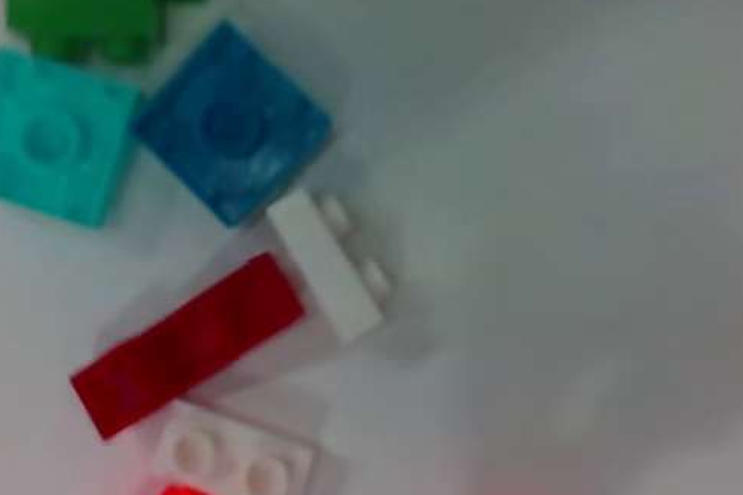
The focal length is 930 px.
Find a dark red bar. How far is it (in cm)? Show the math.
Pixel: (252, 304)
Endpoints: (87, 409), (287, 282)
Apparent size = sqrt((287 - 87)^2 + (409 - 282)^2) = 237 px
Actual size ≈ 4.8 cm
Depth = focal length * actual size / apparent size = 930 * 4.8 / 237 = 18.8 cm
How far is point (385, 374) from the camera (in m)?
0.197
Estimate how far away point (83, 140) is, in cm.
19.5
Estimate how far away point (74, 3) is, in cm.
19.5
